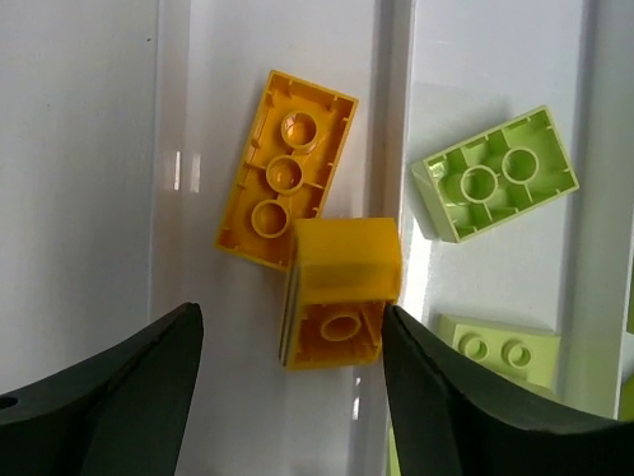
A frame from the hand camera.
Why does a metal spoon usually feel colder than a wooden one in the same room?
Metal conducts heat away from your hand faster than wood does.

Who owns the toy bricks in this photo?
Can't tell from the photo.

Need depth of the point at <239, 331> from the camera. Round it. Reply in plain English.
The distance between the lens and the point at <239, 331> is 8 inches.

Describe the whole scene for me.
A close view looks down into white trays or compartments holding toy building bricks. Orange-yellow bricks are in the middle and light green ones are on the right, with some showing their hollow undersides. Two dark gripper fingers reach in from the bottom of the view, around an orange-yellow brick.

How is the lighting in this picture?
The lighting is fairly dim and soft, with a few small shiny reflections on the white plastic.

